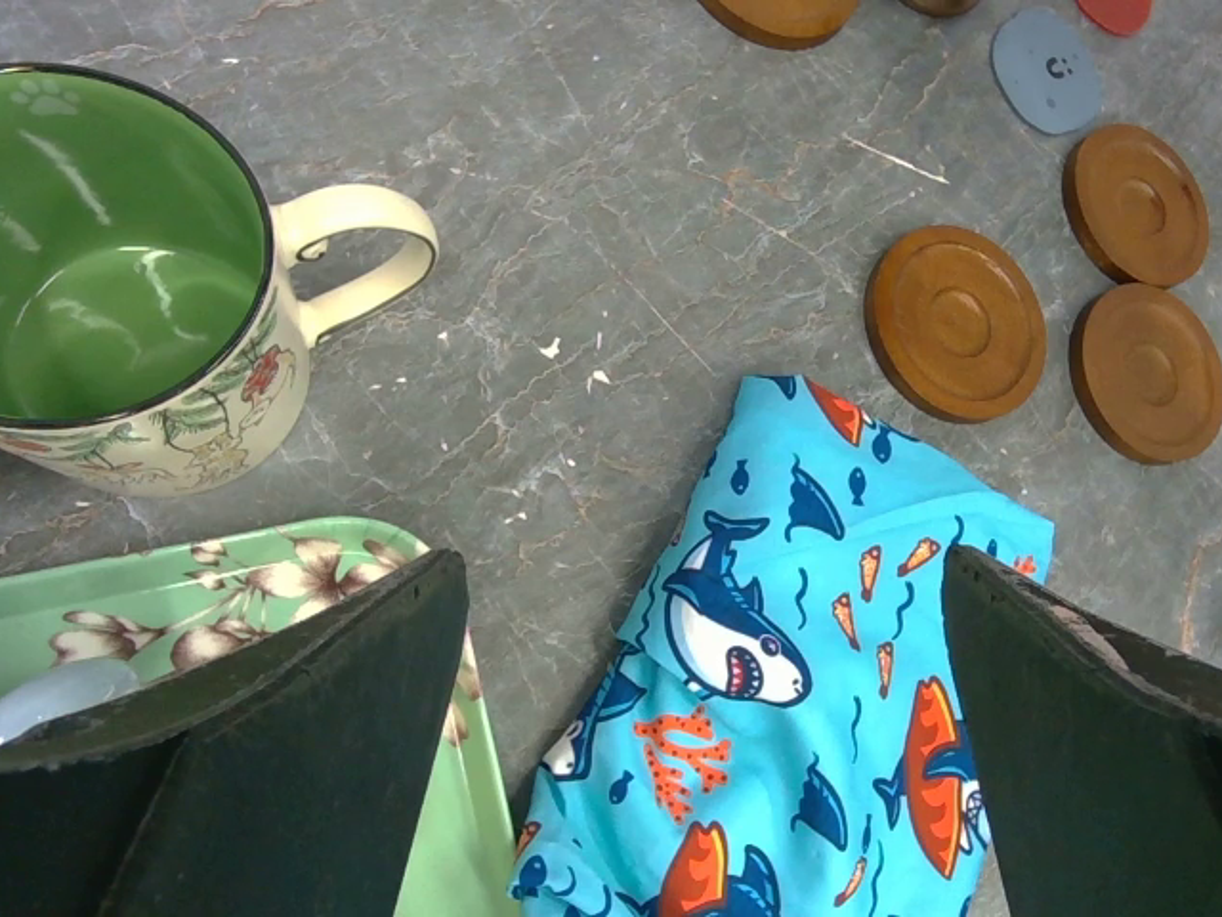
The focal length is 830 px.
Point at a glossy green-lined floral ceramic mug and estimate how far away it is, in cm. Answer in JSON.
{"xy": [104, 333], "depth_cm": 29.9}
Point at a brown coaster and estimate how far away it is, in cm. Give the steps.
Pixel: (951, 306)
Edge pixels: (909, 234), (1000, 415)
Apparent size = sqrt((1000 - 909)**2 + (415 - 234)**2) = 203 px
Actual size ~ 10.7 cm
Depth = focal length * actual size / apparent size = 830 * 10.7 / 203 = 43.7 cm
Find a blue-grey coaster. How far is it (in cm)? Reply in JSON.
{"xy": [1049, 77], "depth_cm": 51.5}
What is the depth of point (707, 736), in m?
0.328
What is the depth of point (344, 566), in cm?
31.6
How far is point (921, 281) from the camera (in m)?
0.437
